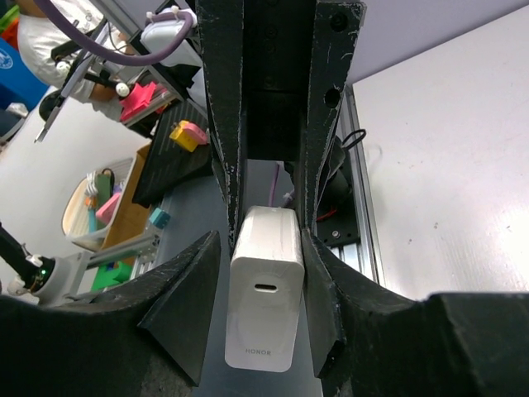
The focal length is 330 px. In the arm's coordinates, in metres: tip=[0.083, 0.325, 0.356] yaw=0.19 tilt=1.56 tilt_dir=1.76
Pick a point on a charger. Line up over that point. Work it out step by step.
Charger: at (264, 306)
Where the gripper would land: (425, 372)
Gap right in the image ≈ 0.001 m
Gap up in the image ≈ -0.031 m (measured in the arm's xy plane; from this camera angle, the point appears above the landing spot)
Image right, in the arm's axes = (cos(yaw), sin(yaw)) = (cos(0.19), sin(0.19)) = (0.982, 0.189)
Image up, in the arm's axes = (-sin(yaw), cos(yaw)) = (-0.189, 0.982)
Move = gap right · image right + gap up · image up = 0.001 · (0.982, 0.189) + (-0.031) · (-0.189, 0.982) = (0.007, -0.030) m
Target = tip + move = (0.083, 0.325) + (0.007, -0.030) = (0.090, 0.295) m
Length of the move = √(0.007² + (-0.030)²) = 0.031 m
Lined up to begin with (within 0.02 m)? 0.031 ≥ 0.02, so no
